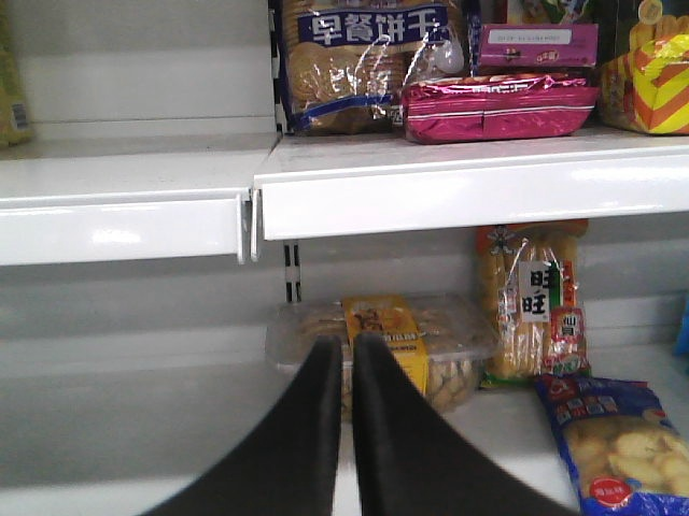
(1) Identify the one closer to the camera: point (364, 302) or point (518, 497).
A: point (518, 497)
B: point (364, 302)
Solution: A
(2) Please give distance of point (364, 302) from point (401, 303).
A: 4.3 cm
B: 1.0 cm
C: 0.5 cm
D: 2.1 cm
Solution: A
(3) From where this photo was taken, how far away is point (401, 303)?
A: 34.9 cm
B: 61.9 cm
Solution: B
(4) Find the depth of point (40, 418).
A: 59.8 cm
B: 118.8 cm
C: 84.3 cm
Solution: A
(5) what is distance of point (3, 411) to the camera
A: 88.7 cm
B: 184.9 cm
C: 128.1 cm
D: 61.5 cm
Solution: D
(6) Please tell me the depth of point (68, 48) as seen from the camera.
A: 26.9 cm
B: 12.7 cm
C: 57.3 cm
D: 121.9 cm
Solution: C
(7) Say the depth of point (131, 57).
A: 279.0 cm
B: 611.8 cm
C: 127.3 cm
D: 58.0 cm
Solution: D
